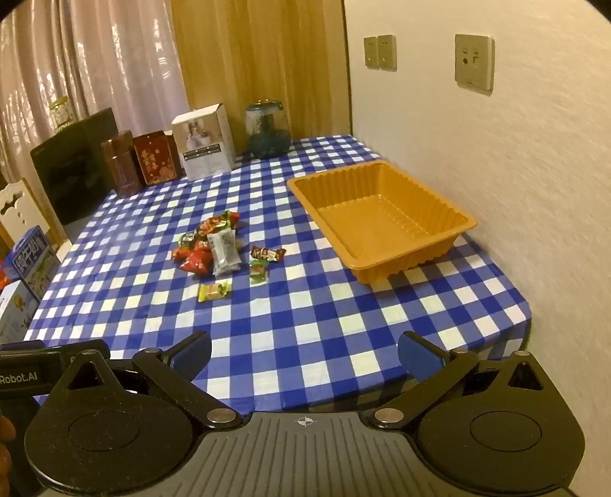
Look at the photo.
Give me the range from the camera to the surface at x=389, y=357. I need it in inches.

Maybe 11.6 in.

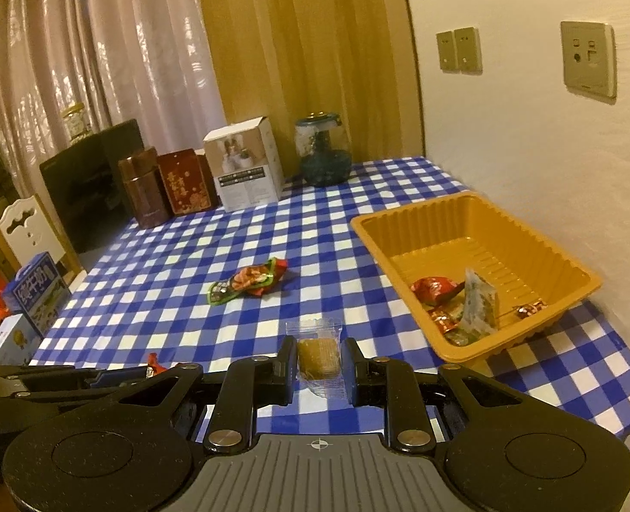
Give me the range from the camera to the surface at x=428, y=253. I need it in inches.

Maybe 17.8 in.

